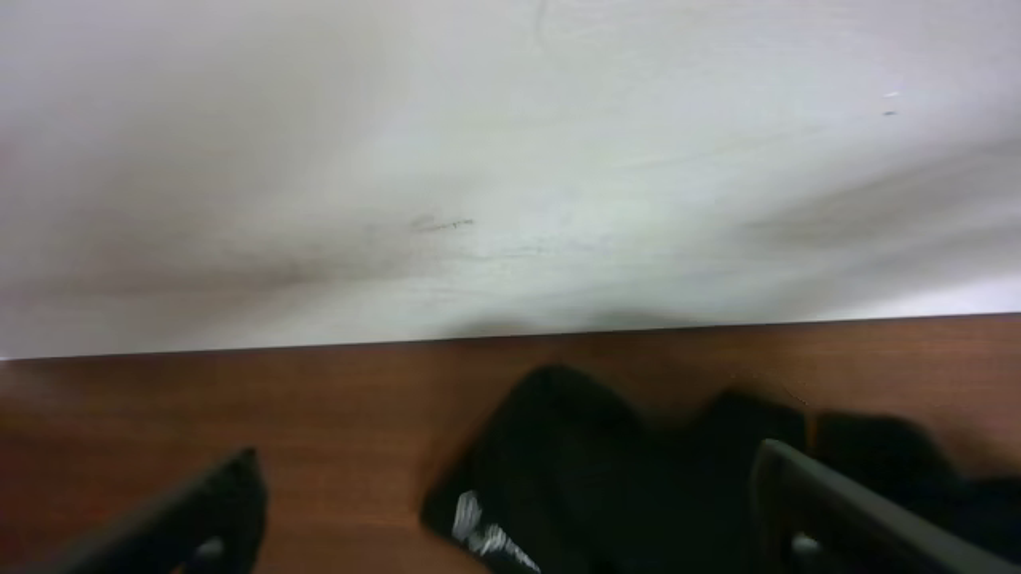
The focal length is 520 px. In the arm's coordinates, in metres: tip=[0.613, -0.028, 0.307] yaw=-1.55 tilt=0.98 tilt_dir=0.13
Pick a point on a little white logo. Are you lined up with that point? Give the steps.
Little white logo: pixel (487, 539)
Where the gripper would land, going straight down: (577, 553)
Error right in the picture ~ -0.065 m
Error up in the picture ~ 0.009 m
Picture right, in the arm's axes = (cos(yaw), sin(yaw)) = (cos(-1.55), sin(-1.55)) = (0.021, -1.000)
Picture up, in the arm's axes = (-sin(yaw), cos(yaw)) = (1.000, 0.021)
Move = error right * picture right + error up * picture up = -0.065 * (0.021, -1.000) + 0.009 * (1.000, 0.021) = (0.008, 0.065) m
Goal = tip + move = (0.613, -0.028) + (0.008, 0.065) = (0.621, 0.037) m
Distance to move = sqrt(0.008**2 + 0.065**2) = 0.065 m
Lined up (within 0.02 m)? 0.065 >= 0.02, so no
